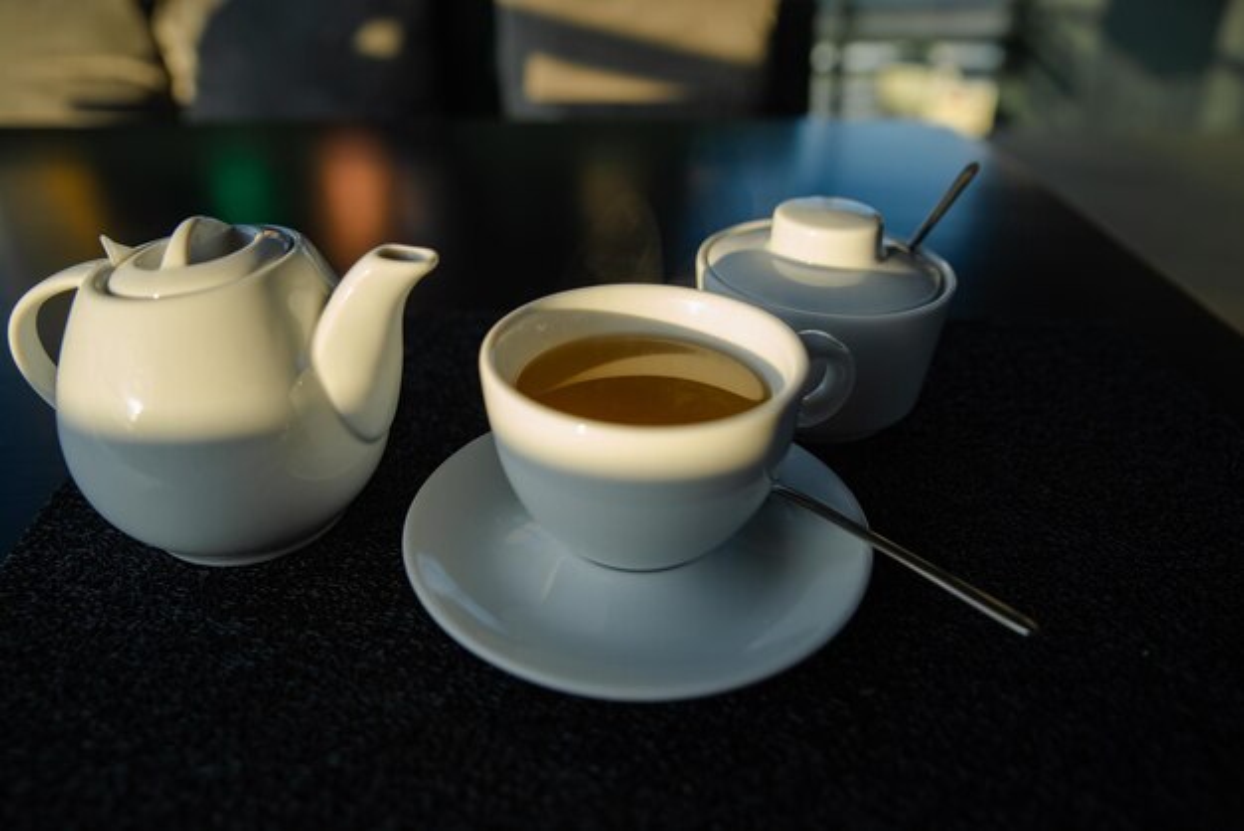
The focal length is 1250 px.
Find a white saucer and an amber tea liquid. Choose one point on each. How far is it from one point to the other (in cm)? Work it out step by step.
White saucer: at (632, 609), depth: about 39.1 cm
Amber tea liquid: at (642, 380), depth: about 42.8 cm
Offset across the image: about 7.3 cm
Depth offset = 42.8 - 39.1 = 3.7 cm
Total distance = sqrt(offset across the image^2 + depth offset^2) = sqrt(7.3^2 + 3.7^2) = 8.2 cm
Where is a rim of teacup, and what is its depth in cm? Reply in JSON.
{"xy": [654, 442], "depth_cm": 35.4}
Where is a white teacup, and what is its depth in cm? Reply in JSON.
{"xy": [650, 464], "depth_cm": 35.8}
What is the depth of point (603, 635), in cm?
37.9
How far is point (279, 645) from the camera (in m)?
0.388
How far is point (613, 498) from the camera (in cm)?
36.7
